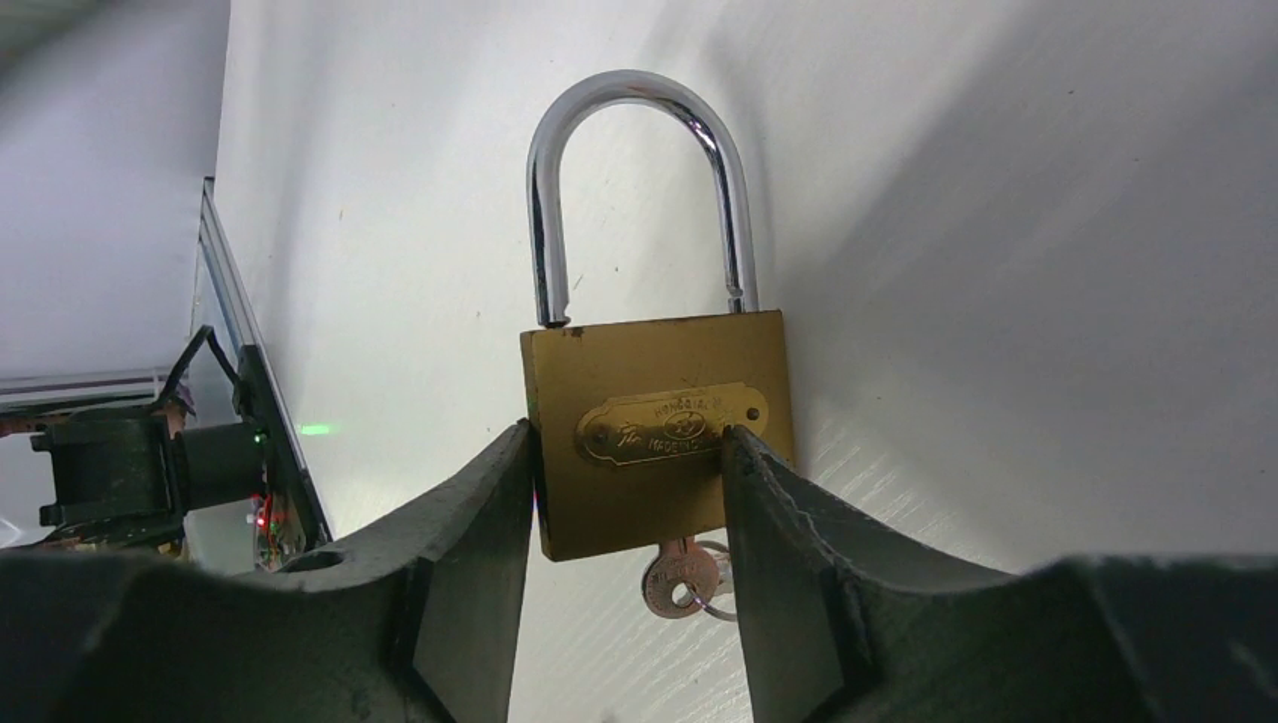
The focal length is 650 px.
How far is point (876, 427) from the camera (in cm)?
15.2
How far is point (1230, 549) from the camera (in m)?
0.109
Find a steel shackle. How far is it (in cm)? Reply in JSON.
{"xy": [635, 85], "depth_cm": 16.3}
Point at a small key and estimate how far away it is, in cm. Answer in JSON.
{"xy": [681, 580], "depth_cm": 16.8}
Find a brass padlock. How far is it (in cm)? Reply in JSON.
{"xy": [660, 431], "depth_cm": 15.2}
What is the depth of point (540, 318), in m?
0.153
